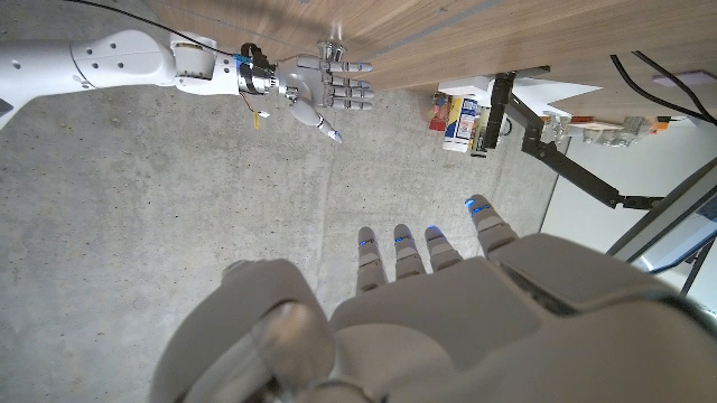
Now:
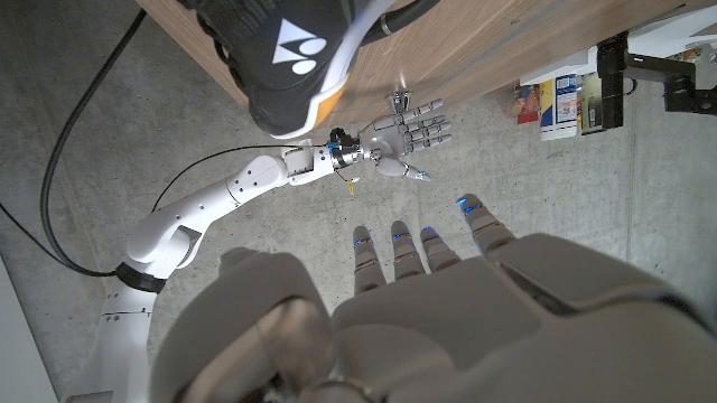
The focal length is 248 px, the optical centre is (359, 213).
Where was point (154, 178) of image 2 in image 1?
out of view
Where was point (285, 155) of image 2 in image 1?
[175, 46]
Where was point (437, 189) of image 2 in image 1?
[350, 164]
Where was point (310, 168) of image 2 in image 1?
[208, 76]
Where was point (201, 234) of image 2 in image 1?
[11, 108]
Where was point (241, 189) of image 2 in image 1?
[95, 65]
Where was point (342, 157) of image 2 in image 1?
[251, 79]
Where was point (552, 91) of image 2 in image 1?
[459, 108]
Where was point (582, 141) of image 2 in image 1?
[469, 162]
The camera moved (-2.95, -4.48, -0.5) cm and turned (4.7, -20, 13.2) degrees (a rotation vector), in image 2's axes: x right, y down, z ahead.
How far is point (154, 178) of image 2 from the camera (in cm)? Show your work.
In image 1: out of view, so can't triangulate
Depth by eye ≈ 84.9 cm
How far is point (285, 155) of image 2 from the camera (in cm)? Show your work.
In image 1: (175, 46)
Lens distortion: small, but non-square pixels can throw off triangulation
Depth by eye ≈ 52.2 cm
